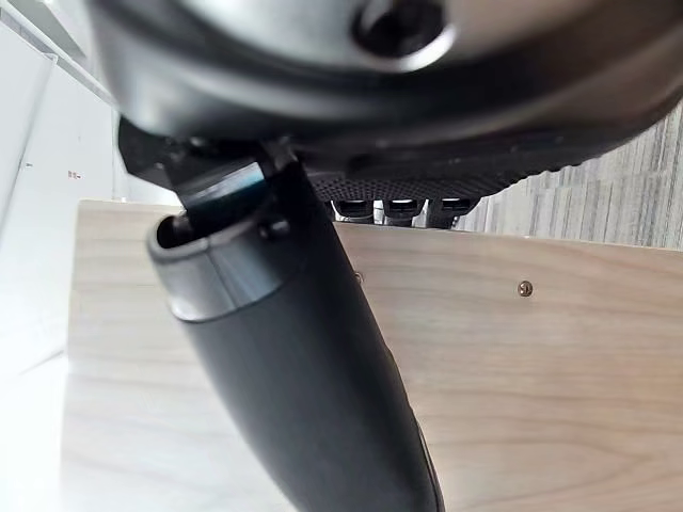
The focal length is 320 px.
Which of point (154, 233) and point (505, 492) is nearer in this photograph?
point (154, 233)

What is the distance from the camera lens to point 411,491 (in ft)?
0.25

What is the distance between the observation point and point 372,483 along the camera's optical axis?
6.9 cm

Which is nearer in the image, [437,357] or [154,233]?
[154,233]

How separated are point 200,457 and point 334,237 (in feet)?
0.37

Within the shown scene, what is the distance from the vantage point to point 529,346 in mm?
135

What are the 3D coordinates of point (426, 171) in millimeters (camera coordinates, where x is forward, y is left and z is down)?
(64, -15, -18)

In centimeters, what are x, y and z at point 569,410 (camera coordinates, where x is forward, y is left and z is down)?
(13.9, -9.6, 6.5)

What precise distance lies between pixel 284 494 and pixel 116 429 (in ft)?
0.30

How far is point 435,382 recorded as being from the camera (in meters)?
0.14

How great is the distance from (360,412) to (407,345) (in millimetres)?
70

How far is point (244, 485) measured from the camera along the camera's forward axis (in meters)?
0.13

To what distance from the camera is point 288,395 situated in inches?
2.41

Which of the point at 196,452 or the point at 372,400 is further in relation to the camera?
the point at 196,452

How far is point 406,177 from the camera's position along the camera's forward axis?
0.07 meters

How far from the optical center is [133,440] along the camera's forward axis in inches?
4.78

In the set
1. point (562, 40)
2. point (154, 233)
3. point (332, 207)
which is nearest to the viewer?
point (562, 40)

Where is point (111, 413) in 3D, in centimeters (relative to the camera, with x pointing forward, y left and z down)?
(12.0, 8.9, 5.7)

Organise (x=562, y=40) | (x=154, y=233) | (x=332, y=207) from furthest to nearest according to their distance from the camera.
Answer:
1. (x=332, y=207)
2. (x=154, y=233)
3. (x=562, y=40)

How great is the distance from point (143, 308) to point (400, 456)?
103 millimetres

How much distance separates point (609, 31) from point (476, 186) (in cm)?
4.0

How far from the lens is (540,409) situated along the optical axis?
139mm

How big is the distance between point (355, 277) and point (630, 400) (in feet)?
0.51
